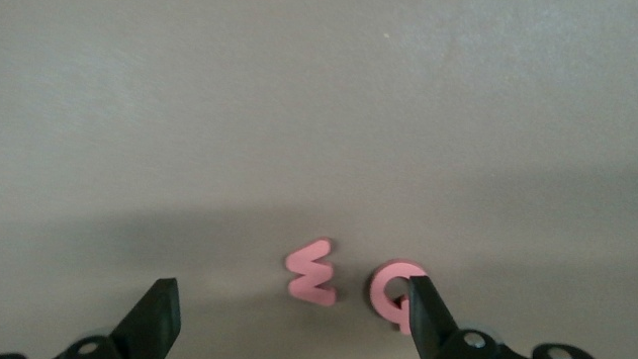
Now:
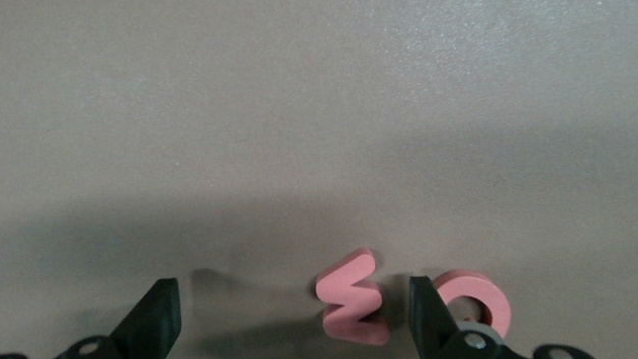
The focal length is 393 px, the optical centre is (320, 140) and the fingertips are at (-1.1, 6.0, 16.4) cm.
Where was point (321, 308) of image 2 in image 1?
[287, 276]
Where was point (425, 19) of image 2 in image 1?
[381, 78]
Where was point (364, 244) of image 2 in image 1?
[324, 233]
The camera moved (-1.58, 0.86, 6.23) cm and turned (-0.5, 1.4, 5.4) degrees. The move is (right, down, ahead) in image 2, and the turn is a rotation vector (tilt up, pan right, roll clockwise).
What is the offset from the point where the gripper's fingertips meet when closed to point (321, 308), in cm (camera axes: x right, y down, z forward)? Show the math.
Match in image 1: (287, 276)
Lens distortion: small
Without the rotation = (287, 276) rotated by (0.5, -1.4, -5.4) degrees = (290, 275)
Shift in y = 275 − 308 = -33 px
Pixels from centre = 275 − 140 = 135 px
Depth = (focal length × move down − pixels from centre × move ahead) ÷ shift = (393 × 0.86 − 135 × 6.23) ÷ (-33) = (337.98 − 841.05) ÷ (-33) = -503.07 ÷ (-33) = 15.2 cm
Right of the camera = (x − centre x) × depth ÷ focal length = (321 − 320) × 15.2 ÷ 393 = 0.0 cm
Down from the camera = (y − centre y) × depth ÷ focal length = (308 − 140) × 15.2 ÷ 393 = 6.5 cm
From the fingertips = (right, down, depth) − fingertips = (0.0, 6.5, 15.2) − (-1.1, 6.0, 16.4) = (1.1, 0.5, -1.2) cm
Would closing now pinch that exact spot? yes
